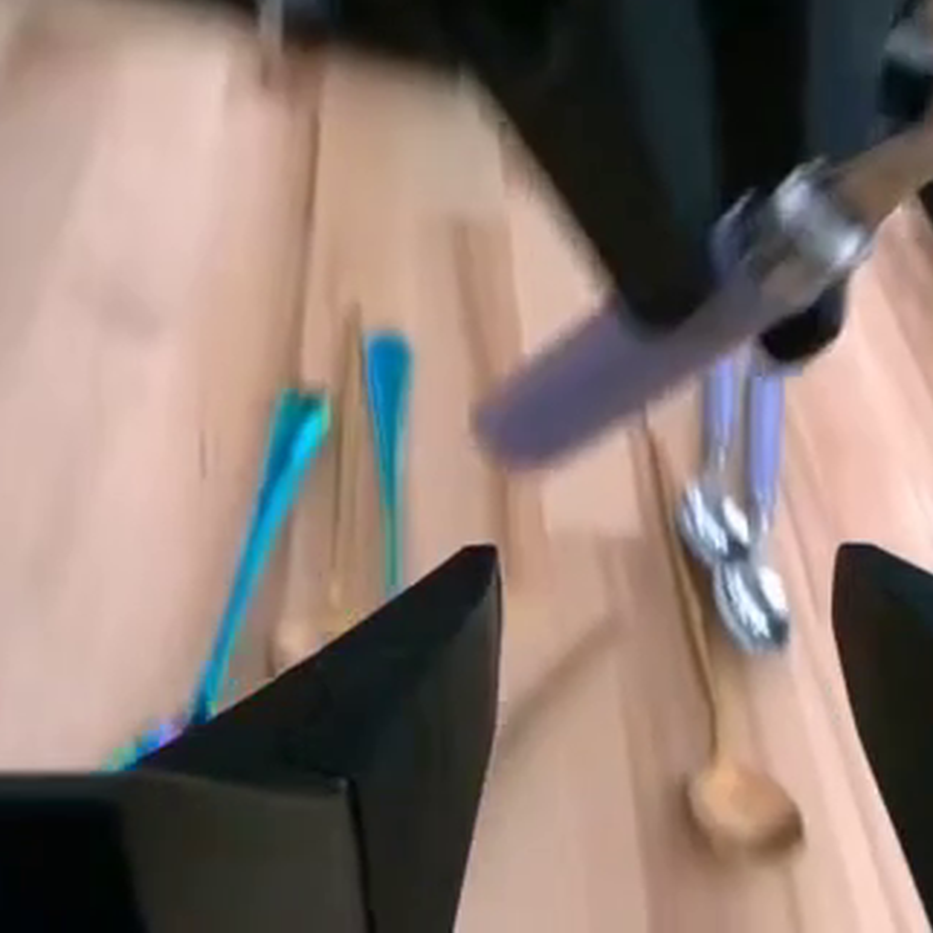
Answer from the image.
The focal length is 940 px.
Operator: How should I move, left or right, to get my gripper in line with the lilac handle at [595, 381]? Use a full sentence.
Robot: Horizontally, the lilac handle at [595, 381] is offset from the gripper to the left.
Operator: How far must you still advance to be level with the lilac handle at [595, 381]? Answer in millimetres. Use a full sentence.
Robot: The remaining forward travel before the fingers are even with the lilac handle at [595, 381] is 30 mm.
